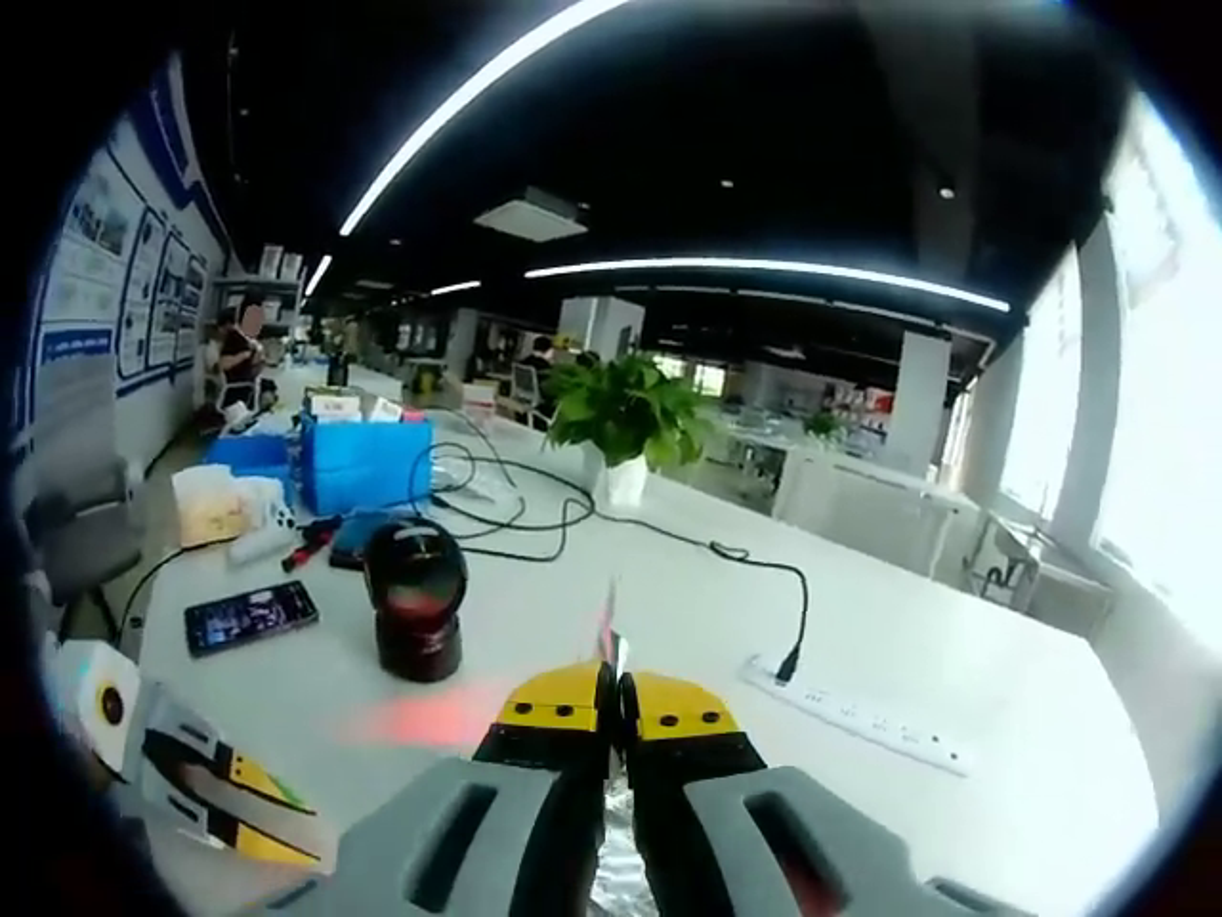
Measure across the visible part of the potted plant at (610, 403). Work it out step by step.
Physical span ≈ 26.0 cm
Endpoints: (576, 365), (665, 465)
Span in pixels = √((665 − 576)² + (465 − 365)²) = 134 px
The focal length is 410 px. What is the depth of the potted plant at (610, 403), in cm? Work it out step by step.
Distance from the camera = focal length × physical span ÷ span in pixels = 410 × 26.0 ÷ 134 = 79.6 cm
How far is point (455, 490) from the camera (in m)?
0.739
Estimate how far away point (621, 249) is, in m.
4.207
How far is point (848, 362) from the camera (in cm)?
489.8
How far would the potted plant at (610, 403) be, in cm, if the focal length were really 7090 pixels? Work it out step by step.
Distance from the camera = focal length × physical span ÷ span in pixels = 7090 × 26.0 ÷ 134 = 1375.7 cm
